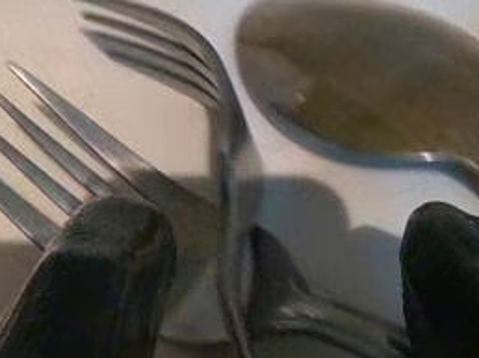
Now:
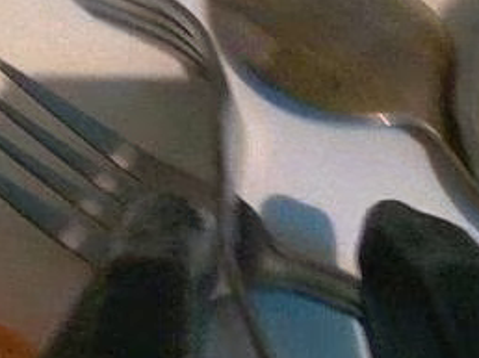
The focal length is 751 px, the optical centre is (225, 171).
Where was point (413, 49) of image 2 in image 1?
[470, 83]
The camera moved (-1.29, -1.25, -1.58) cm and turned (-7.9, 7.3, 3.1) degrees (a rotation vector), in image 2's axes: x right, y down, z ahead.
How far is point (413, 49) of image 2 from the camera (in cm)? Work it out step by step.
Match in image 1: (470, 83)
Lens distortion: small
Without the rotation = (470, 83) rotated by (7.9, -7.3, -3.1) degrees = (365, -30)
Parallax in y = -30 - 49 = -79 px
Pixels from centre = -30 - 171 = -201 px
Depth = (focal length * move down - pixels from centre * move ahead) / parallax = (751 * (-1.25) - (-201) * (-1.58)) / (-79) = (-938.75 - 317.58) / (-79) = -1256.33 / (-79) = 15.9 cm
